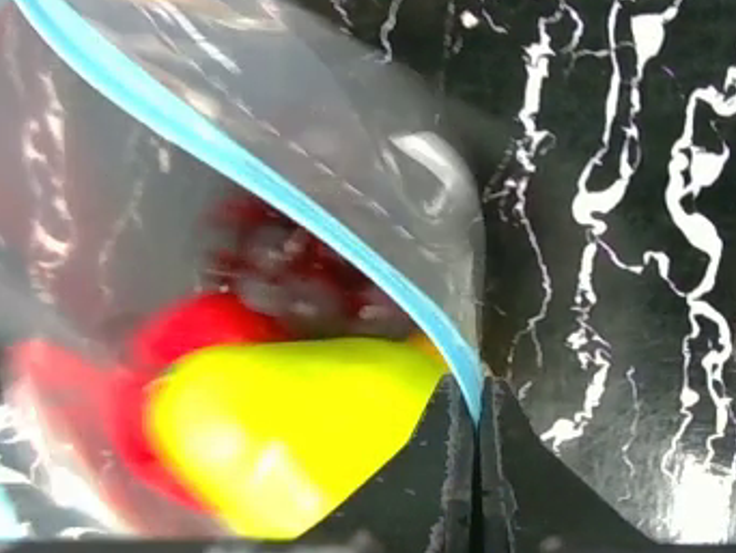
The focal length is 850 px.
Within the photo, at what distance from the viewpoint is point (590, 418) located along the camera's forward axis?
0.36m

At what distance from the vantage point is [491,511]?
0.285 feet

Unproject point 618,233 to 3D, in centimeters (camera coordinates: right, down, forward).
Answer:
(10.8, -1.9, 35.5)

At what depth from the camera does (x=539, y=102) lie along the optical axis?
0.37m

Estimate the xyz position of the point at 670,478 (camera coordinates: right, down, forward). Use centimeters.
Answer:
(13.0, 8.8, 34.9)

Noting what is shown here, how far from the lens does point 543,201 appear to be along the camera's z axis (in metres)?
0.37

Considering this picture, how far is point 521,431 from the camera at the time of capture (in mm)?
113

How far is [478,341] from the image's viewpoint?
14.95 inches

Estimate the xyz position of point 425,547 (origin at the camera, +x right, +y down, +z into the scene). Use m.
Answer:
(0.005, 0.025, 0.076)

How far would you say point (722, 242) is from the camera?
13.31 inches

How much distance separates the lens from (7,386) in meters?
0.17

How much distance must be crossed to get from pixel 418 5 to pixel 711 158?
14.9cm

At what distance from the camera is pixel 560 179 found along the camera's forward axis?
1.194 ft
